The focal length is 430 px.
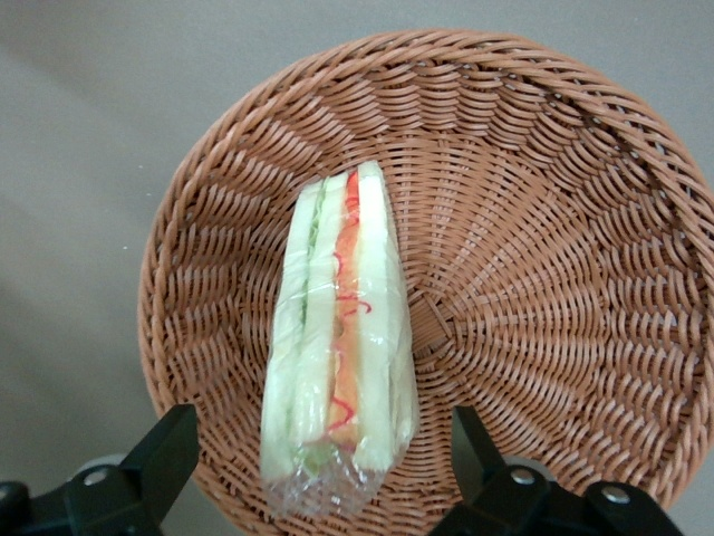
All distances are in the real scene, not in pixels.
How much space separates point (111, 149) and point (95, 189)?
0.028m

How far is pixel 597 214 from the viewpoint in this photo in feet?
0.760

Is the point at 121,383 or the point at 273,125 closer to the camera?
the point at 273,125

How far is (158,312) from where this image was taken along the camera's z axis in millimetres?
224

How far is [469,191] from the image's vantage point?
236 mm

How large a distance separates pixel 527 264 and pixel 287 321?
0.453 feet

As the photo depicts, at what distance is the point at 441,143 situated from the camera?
0.235 meters

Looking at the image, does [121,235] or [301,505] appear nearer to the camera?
[301,505]

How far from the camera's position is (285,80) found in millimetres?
197

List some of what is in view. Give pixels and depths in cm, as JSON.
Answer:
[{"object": "reddish-brown wicker basket", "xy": [536, 223], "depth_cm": 23.6}, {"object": "sandwich", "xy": [340, 347], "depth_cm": 16.5}]

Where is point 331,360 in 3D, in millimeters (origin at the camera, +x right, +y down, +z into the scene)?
(-11, 32, 162)

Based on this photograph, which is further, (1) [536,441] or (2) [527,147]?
(1) [536,441]

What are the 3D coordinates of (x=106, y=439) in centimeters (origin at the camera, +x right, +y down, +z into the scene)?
(-17.9, 11.7, 30.4)

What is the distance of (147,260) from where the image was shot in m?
0.221

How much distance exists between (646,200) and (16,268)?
0.376 metres

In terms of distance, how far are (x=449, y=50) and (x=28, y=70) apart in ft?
0.841

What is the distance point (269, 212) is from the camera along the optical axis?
0.831 feet

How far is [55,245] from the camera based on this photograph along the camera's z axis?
283mm
